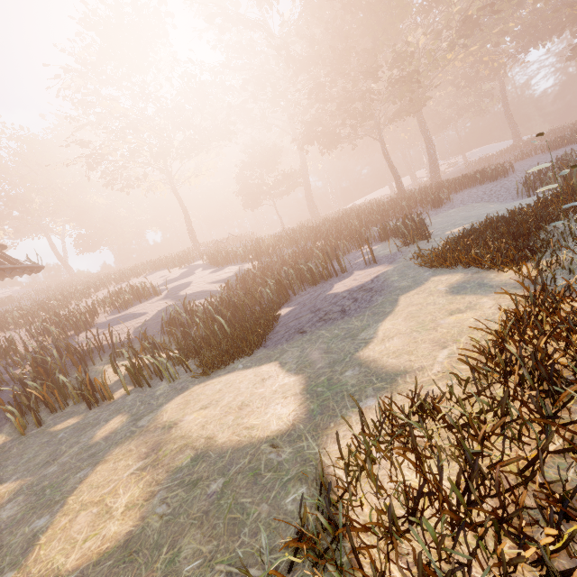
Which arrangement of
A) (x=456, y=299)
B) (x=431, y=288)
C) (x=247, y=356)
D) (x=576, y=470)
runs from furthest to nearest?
1. (x=247, y=356)
2. (x=431, y=288)
3. (x=456, y=299)
4. (x=576, y=470)

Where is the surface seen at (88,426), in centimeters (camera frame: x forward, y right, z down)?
(715, -495, 343)

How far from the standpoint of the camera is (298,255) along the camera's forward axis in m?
20.1

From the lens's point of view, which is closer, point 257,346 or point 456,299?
point 456,299

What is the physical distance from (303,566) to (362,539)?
50 cm

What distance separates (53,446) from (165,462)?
460 cm

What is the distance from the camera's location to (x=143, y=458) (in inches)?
185

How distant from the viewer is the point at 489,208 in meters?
15.2

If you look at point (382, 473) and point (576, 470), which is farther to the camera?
point (382, 473)

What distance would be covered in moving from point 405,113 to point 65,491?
149ft

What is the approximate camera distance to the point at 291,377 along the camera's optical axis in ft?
17.4

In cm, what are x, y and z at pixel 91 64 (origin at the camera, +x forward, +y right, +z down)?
(2733, -1866, -2122)

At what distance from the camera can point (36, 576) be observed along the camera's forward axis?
321 cm

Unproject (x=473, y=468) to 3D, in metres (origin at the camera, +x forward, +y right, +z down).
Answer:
(2.04, 1.31, 1.27)

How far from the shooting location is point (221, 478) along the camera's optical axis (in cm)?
352

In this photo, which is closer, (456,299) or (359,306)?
(456,299)

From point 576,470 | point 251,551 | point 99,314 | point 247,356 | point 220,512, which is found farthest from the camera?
point 99,314

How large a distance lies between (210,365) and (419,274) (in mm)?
6170

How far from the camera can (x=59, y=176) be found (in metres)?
58.0

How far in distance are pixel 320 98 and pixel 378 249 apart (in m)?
24.6

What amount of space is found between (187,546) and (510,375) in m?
3.71

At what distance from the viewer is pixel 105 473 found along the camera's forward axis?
4.71 metres

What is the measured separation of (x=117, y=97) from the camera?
108 feet
